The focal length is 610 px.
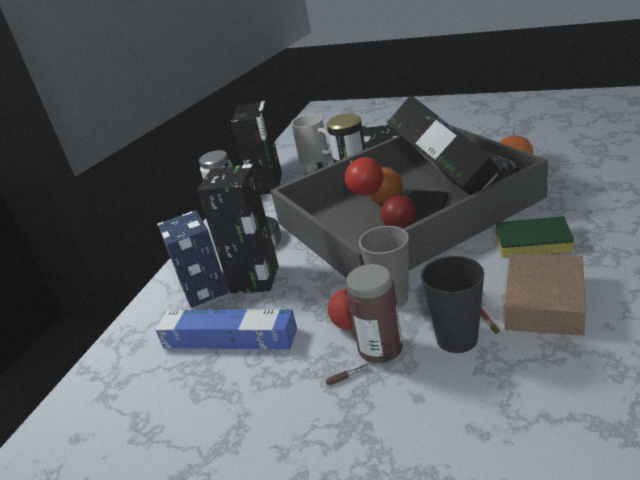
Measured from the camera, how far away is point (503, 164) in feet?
3.49

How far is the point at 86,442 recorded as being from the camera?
31.47 inches

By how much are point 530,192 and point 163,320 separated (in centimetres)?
65.7

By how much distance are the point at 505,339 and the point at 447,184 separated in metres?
0.45

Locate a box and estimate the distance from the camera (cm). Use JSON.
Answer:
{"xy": [545, 294], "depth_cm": 82.0}

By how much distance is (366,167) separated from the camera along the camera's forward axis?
1.07m

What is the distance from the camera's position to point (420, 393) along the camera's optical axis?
0.77m

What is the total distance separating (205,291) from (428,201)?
44.2 centimetres

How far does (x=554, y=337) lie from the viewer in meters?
0.81

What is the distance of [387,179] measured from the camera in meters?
1.13

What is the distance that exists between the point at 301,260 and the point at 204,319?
226 millimetres

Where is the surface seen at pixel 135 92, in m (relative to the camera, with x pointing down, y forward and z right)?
(-1.066, 4.406, -1.334)

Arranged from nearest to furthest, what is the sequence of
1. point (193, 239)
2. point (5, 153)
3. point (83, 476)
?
1. point (83, 476)
2. point (193, 239)
3. point (5, 153)

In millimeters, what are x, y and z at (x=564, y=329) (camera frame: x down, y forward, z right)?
(118, 804, 323)

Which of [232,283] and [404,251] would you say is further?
[232,283]

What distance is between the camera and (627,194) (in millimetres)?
1061

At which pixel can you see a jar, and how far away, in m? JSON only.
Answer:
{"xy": [374, 313], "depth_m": 0.771}

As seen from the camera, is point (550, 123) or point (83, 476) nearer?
point (83, 476)

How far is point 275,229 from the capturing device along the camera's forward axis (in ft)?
3.64
